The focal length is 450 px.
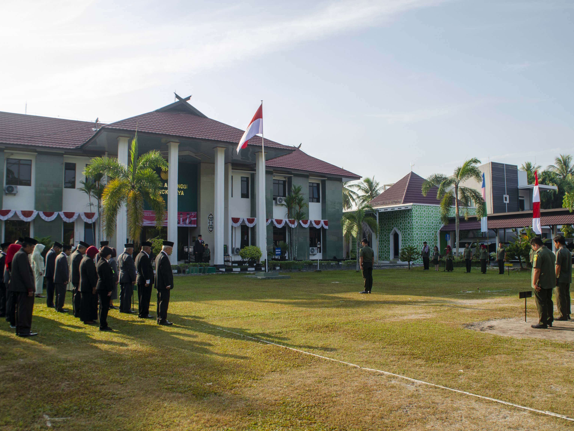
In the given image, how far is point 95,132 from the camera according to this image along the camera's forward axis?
26549 mm

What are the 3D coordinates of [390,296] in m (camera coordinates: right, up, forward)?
(2.99, -2.35, 12.85)

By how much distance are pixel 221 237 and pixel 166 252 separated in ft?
50.4

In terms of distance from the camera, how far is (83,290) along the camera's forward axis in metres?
8.67

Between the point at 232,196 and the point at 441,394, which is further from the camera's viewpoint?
the point at 232,196

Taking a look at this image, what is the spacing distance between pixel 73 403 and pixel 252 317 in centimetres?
517

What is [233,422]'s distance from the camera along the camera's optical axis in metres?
3.95

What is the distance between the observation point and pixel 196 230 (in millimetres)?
28393

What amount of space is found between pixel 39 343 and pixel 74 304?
284 centimetres

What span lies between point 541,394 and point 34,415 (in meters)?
4.92

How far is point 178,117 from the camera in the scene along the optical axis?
26.4 metres

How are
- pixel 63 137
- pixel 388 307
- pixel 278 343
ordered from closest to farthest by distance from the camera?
pixel 278 343 → pixel 388 307 → pixel 63 137

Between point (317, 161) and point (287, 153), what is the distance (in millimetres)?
7049

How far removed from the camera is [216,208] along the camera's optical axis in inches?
961

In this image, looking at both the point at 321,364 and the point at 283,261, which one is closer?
the point at 321,364

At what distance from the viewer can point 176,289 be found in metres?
15.1

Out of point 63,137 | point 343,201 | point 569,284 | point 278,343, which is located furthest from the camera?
point 343,201

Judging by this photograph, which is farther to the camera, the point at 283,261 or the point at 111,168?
the point at 283,261

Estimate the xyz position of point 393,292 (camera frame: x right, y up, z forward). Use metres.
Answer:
(3.33, -2.42, 13.96)

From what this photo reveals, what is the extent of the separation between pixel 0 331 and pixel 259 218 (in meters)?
18.5

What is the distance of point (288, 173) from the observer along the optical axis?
31063 millimetres

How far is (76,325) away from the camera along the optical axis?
28.5 feet

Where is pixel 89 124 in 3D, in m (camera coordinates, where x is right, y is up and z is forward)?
(-12.44, 5.69, 28.15)
